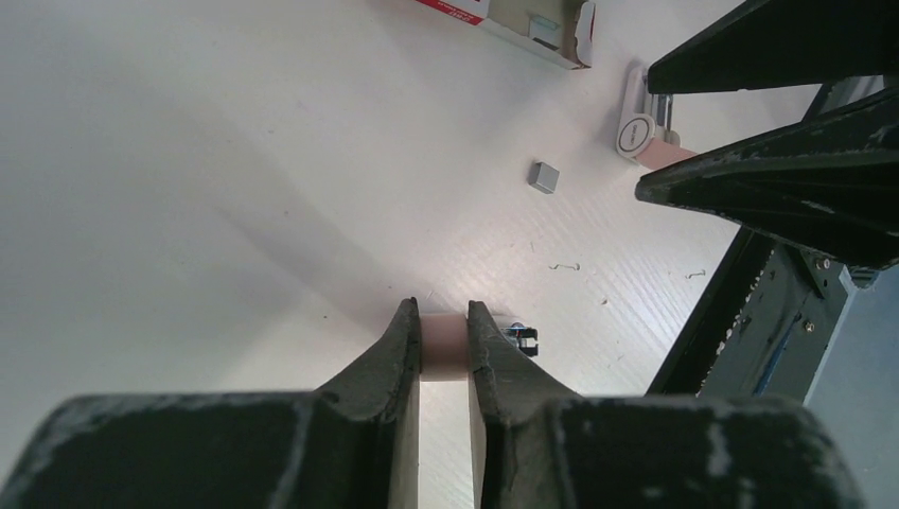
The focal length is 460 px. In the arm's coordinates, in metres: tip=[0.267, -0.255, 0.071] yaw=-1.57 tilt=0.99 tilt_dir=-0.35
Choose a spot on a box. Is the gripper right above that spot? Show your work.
Box: at (547, 25)
Where the gripper would land: (383, 299)
Error right in the image ~ 0.090 m
Error up in the image ~ 0.143 m
Image right, in the arm's axes = (cos(yaw), sin(yaw)) = (cos(-1.57), sin(-1.57)) = (0.001, -1.000)
Image up, in the arm's axes = (-sin(yaw), cos(yaw)) = (1.000, 0.001)
Move = error right * image right + error up * image up = 0.090 * (0.001, -1.000) + 0.143 * (1.000, 0.001) = (0.143, -0.090) m
Goal = tip + move = (0.267, -0.255) + (0.143, -0.090) = (0.410, -0.345) m
Distance to move = sqrt(0.143**2 + (-0.090)**2) = 0.169 m
Lined up (within 0.02 m)? 0.169 >= 0.02, so no
